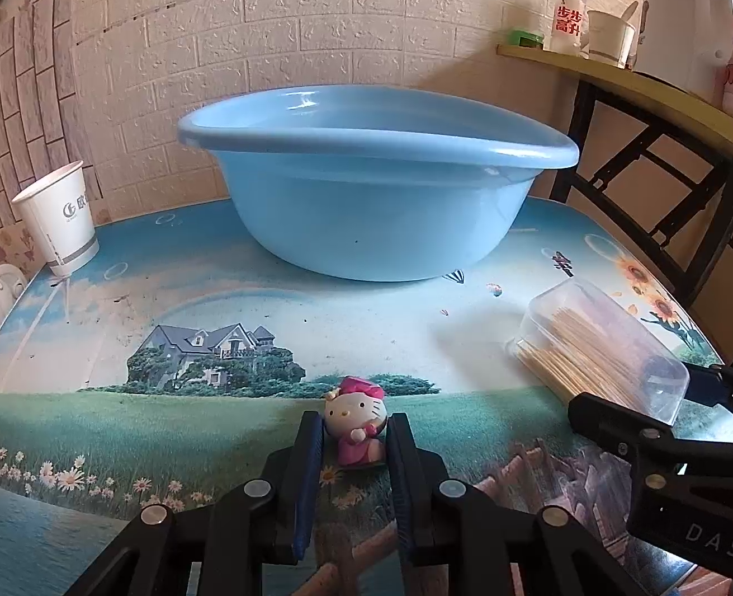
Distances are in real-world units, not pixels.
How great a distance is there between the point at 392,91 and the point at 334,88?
0.185 feet

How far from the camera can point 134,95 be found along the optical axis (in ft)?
1.631

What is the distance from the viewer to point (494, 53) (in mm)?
542

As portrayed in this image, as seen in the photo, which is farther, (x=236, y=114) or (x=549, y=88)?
(x=549, y=88)

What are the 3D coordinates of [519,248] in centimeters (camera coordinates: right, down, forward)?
(11.9, -4.1, 25.0)

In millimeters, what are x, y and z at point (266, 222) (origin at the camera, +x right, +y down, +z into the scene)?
(-53, -41, 175)

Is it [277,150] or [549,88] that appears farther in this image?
[549,88]

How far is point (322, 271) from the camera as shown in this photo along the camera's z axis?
0.189 m

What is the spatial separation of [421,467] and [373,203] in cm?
10.5

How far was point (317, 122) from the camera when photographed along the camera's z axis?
0.291 m

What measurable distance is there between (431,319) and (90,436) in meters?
0.182

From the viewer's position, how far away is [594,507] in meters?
0.098

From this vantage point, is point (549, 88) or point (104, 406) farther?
point (549, 88)

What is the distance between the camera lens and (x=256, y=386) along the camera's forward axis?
0.141 meters

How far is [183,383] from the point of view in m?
0.139

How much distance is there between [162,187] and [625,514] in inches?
34.07

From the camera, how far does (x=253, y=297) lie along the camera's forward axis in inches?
7.37

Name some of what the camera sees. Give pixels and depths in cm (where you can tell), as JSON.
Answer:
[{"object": "small cat figurine", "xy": [355, 423], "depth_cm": 10.9}, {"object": "worktop", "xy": [77, 421], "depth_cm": 11.5}, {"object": "yellow shelf", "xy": [653, 96]}, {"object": "blue basin", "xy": [373, 197], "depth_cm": 14.0}, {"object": "paper cup", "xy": [57, 216]}]
